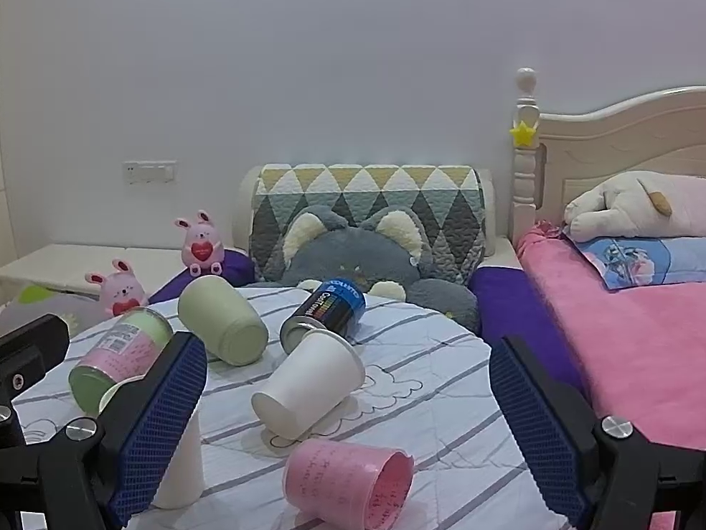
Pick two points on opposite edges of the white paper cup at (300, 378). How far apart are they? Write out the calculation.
True size ≈ 5.6 cm
Opposite edges: (283, 361), (331, 409)
Size in the image = √((331 - 283)² + (409 - 361)²) = 68 px
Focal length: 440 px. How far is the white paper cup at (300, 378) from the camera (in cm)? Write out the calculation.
Depth = focal length · true size / size in the image = 440 · 5.6 / 68 = 36.2 cm
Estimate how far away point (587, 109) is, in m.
1.166
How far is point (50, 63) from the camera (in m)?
1.425
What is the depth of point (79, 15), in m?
1.347
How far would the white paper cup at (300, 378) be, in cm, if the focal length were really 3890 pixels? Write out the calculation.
Depth = focal length · true size / size in the image = 3890 · 5.6 / 68 = 320.4 cm
